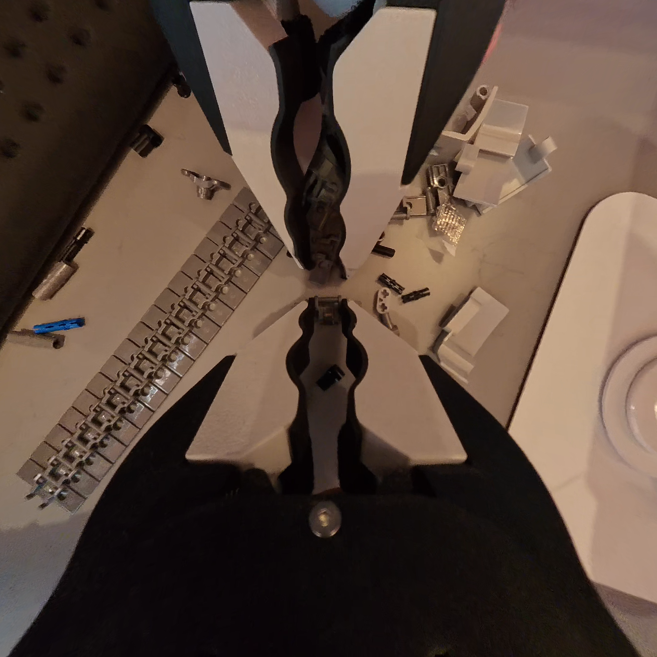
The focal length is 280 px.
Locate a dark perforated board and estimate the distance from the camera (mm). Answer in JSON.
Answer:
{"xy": [53, 106], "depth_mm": 137}

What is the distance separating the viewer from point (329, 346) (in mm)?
163

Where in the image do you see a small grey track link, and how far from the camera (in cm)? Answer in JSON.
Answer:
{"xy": [327, 312], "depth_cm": 15.8}

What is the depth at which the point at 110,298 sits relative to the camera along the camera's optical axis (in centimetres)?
15.8

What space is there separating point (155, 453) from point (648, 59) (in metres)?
0.323

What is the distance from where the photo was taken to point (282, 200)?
11.7 centimetres

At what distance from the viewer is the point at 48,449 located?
0.155 m

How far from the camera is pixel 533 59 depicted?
167 millimetres

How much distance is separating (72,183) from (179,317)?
86 millimetres

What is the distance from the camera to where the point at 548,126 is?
16.7 centimetres

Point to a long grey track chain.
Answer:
[156,355]

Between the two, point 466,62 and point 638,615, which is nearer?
point 466,62

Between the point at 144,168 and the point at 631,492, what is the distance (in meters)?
0.345

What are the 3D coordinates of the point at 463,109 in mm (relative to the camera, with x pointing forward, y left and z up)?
(166, -81, 132)

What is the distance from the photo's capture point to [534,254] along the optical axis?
167mm

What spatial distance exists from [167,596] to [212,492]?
0.017 m

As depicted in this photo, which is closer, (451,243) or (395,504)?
(395,504)

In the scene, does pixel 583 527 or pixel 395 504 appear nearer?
pixel 395 504

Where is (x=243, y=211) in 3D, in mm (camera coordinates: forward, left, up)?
(162, 50, 68)

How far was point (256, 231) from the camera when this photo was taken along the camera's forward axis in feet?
0.511

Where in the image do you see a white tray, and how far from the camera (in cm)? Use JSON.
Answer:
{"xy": [568, 320], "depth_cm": 16.5}
